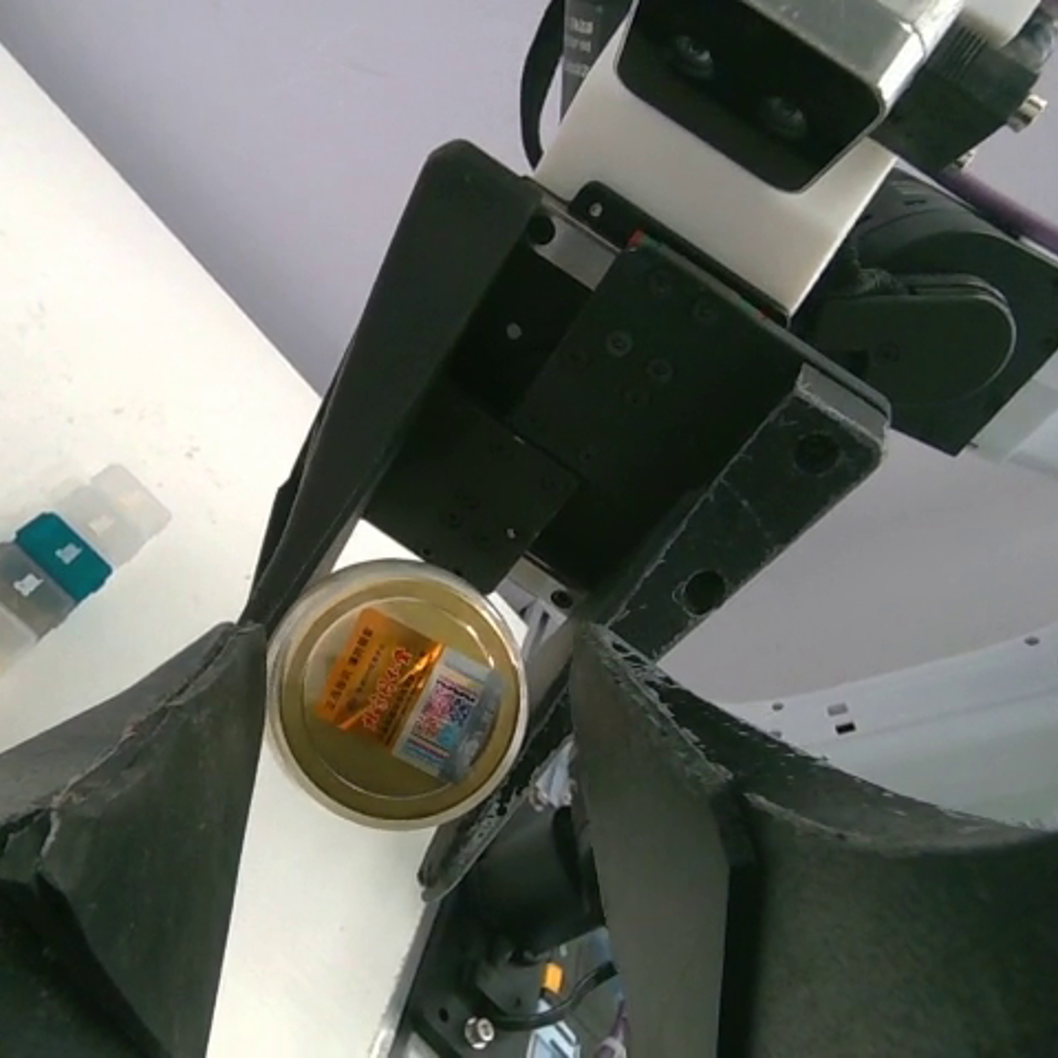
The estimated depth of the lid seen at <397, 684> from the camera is 13.1 cm.
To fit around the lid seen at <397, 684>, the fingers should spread 3.9 cm.
